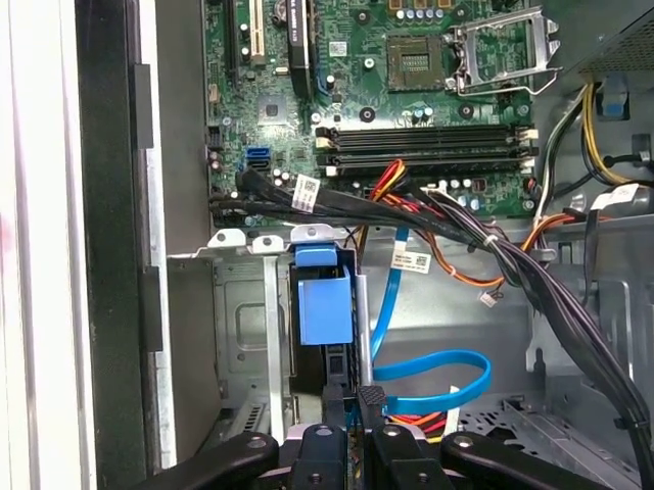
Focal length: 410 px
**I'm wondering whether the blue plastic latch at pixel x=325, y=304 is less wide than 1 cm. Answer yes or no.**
no

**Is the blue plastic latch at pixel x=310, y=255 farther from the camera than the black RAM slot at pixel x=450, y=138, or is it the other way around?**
the black RAM slot

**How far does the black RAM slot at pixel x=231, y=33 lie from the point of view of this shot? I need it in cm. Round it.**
29 cm

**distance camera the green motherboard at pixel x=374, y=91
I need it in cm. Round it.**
30 cm

